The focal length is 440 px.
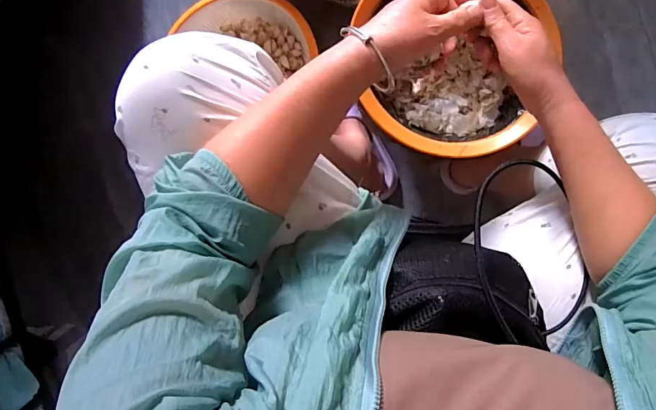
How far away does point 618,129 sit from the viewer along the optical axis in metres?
0.390

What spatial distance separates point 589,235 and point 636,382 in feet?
0.570

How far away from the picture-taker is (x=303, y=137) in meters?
0.347

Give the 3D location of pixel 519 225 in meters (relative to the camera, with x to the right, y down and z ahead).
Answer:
(0.203, 0.021, 0.438)

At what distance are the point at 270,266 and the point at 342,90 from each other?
0.167m

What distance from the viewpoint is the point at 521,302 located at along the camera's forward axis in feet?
1.175

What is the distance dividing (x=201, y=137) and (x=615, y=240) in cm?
37.7

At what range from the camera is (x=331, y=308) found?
271 millimetres

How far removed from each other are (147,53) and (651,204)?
477mm

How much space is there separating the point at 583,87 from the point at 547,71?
20.62 inches

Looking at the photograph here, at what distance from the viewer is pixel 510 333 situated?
32.7cm

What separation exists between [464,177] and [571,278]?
38.0 centimetres

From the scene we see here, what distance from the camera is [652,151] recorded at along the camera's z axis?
34.5 centimetres

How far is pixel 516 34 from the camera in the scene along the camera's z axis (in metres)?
0.346

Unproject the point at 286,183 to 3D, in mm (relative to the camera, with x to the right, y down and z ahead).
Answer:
(-34, -18, 360)

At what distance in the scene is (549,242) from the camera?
40.8 cm

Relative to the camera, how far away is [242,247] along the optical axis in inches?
13.10

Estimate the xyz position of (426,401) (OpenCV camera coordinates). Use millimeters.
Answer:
(53, 112, 228)
